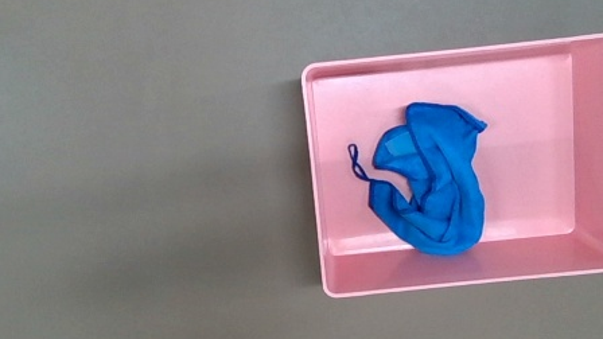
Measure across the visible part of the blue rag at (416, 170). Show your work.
True size ≈ 16.7 cm
Edges: (414, 246), (418, 102)
Size in pixels = √((418 − 414)² + (246 − 102)²) = 144 px
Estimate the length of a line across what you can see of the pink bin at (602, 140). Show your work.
True size ≈ 25.6 cm
Edges: (466, 50), (489, 281)
Size in pixels = √((489 − 466)² + (281 − 50)²) = 232 px
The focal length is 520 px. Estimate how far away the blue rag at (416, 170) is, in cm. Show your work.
Distance = focal length × true size / size in pixels = 520 × 16.7 / 144 = 60.3 cm
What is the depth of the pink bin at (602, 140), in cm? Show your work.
Distance = focal length × true size / size in pixels = 520 × 25.6 / 232 = 57.4 cm
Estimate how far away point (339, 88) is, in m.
0.61
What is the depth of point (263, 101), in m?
0.61
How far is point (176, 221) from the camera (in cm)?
64.1
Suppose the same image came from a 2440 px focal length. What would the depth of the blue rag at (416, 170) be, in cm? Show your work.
Distance = focal length × true size / size in pixels = 2440 × 16.7 / 144 = 283.0 cm
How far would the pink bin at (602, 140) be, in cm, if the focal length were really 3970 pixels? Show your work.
Distance = focal length × true size / size in pixels = 3970 × 25.6 / 232 = 438.1 cm
